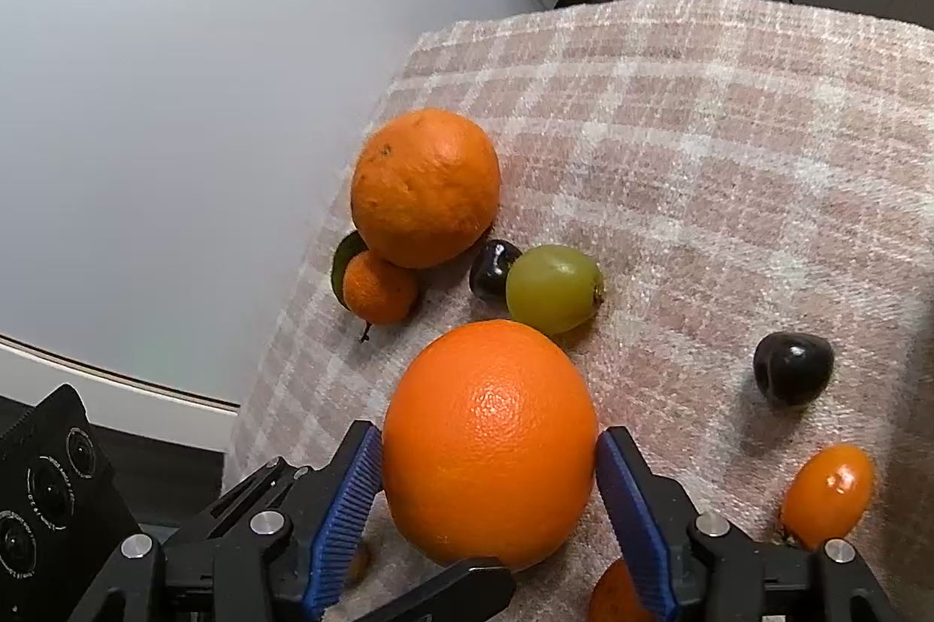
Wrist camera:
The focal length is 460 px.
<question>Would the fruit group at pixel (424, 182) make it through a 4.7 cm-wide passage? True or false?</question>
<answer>false</answer>
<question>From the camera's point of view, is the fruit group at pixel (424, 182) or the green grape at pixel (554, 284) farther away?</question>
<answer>the fruit group</answer>
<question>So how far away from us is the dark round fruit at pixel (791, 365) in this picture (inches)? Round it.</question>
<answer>approximately 4 in</answer>
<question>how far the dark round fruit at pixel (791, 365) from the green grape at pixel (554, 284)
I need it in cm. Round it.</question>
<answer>approximately 8 cm</answer>
